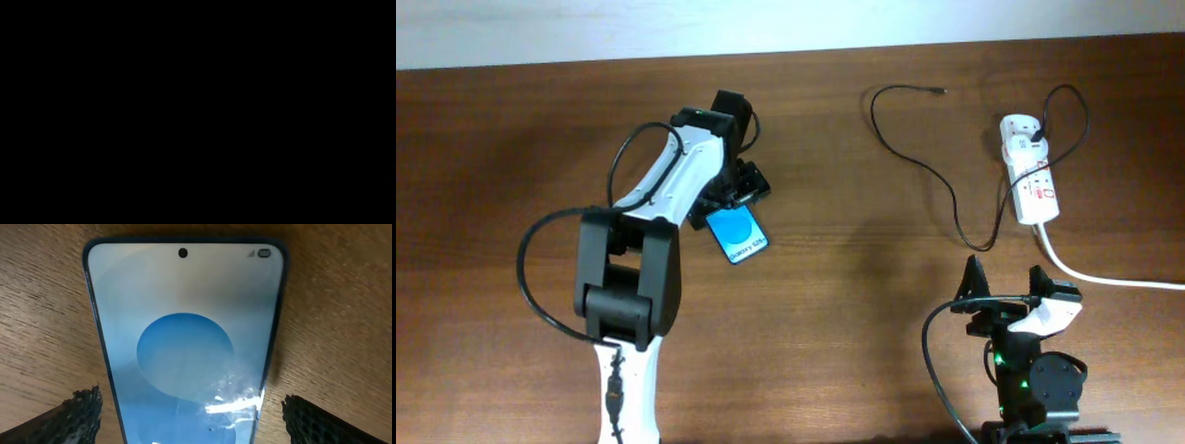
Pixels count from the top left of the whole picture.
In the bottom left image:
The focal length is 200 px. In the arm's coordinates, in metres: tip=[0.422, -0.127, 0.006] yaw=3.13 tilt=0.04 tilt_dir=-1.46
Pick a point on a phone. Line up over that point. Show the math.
Phone: pixel (187, 340)
Where the gripper would land: (194, 395)
Offset right in the image ≈ -0.003 m
Offset up in the image ≈ 0.031 m
Image right, in the arm's axes = (cos(yaw), sin(yaw)) = (cos(3.13), sin(3.13)) = (-1.000, 0.012)
Image up, in the arm's axes = (-sin(yaw), cos(yaw)) = (-0.012, -1.000)
Move = offset right × image right + offset up × image up = -0.003 × (-1.000, 0.012) + 0.031 × (-0.012, -1.000) = (0.003, -0.031) m
Target = tip + move = (0.422, -0.127) + (0.003, -0.031) = (0.425, -0.158) m
Distance to move = √(0.003² + (-0.031)²) = 0.031 m
Lined up before the move (within 0.02 m)? 0.031 ≥ 0.02, so no
